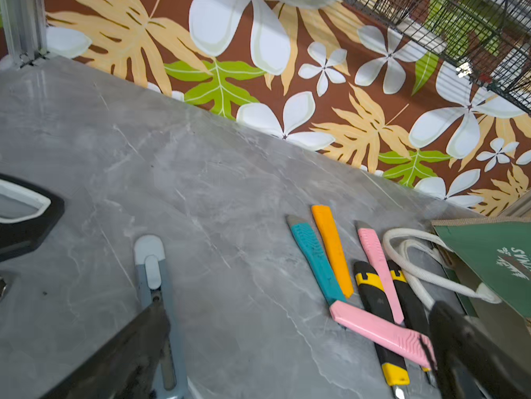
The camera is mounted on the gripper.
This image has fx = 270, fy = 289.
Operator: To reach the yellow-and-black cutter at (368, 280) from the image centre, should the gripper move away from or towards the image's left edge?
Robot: away from
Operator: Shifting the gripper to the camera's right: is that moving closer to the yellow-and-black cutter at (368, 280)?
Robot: yes
